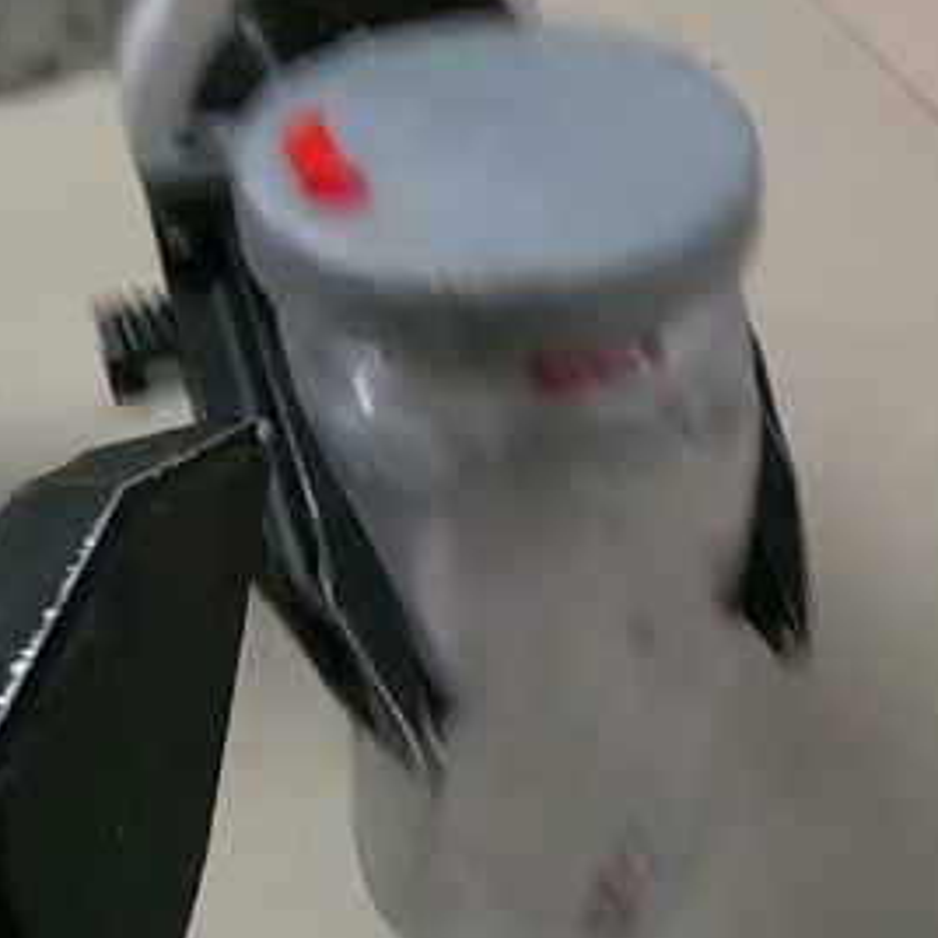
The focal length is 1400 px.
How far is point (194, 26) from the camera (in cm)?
18.8
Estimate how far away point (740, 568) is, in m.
0.147
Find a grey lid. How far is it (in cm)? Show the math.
Position in the image: (554, 183)
Opposite edges: (236, 187), (757, 187)
Size in pixels = 757 - 236 = 521 px
Physical size ~ 4.5 cm
Distance from the camera = focal length * physical size / size in pixels = 1400 * 4.5 / 521 = 12.1 cm
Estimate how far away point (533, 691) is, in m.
0.137
